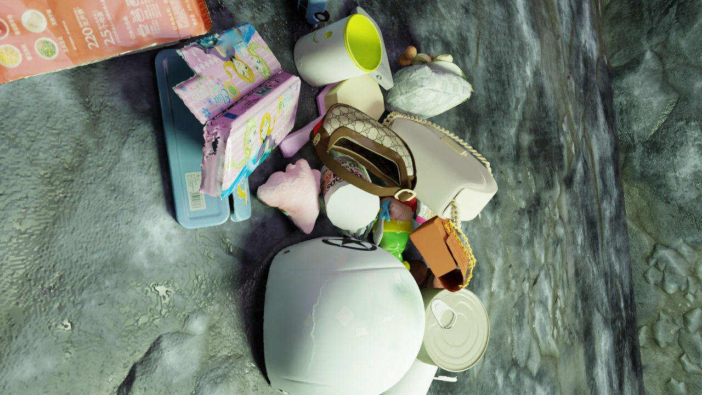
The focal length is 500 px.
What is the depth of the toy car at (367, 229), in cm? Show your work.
Edge pixels: (380, 198), (356, 238)
True size ≈ 7.3 cm
Size in pixels = √((380 − 356)² + (238 − 198)²) = 47 px
Depth = focal length × true size ÷ size in pixels = 500 × 7.3 ÷ 47 = 77.7 cm
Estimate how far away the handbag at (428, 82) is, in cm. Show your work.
Edge pixels: (392, 76), (471, 95)
True size ≈ 14.8 cm
Size in pixels = √((471 − 392)² + (95 − 76)²) = 81 px
Depth = focal length × true size ÷ size in pixels = 500 × 14.8 ÷ 81 = 91.4 cm
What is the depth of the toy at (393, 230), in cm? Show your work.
Edge pixels: (384, 200), (409, 269)
True size ≈ 11.9 cm
Size in pixels = √((409 − 384)² + (269 − 200)²) = 73 px
Depth = focal length × true size ÷ size in pixels = 500 × 11.9 ÷ 73 = 81.5 cm
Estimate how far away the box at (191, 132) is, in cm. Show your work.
Edge pixels: (174, 49), (200, 228)
True size ≈ 21.6 cm
Size in pixels = √((200 − 174)² + (228 − 49)²) = 181 px
Depth = focal length × true size ÷ size in pixels = 500 × 21.6 ÷ 181 = 59.7 cm
